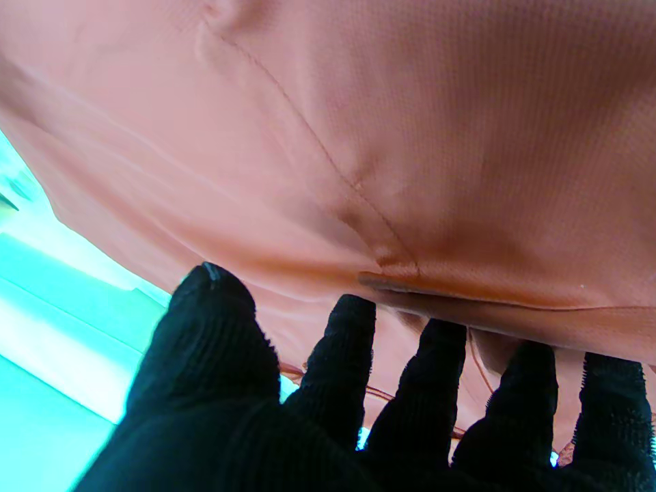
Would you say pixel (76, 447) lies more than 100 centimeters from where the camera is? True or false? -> false
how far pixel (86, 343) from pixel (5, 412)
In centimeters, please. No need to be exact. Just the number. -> 11
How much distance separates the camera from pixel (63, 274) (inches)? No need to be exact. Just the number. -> 25
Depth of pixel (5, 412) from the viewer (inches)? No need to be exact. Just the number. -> 20
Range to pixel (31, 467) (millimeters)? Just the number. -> 458
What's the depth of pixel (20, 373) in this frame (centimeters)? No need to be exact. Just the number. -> 53
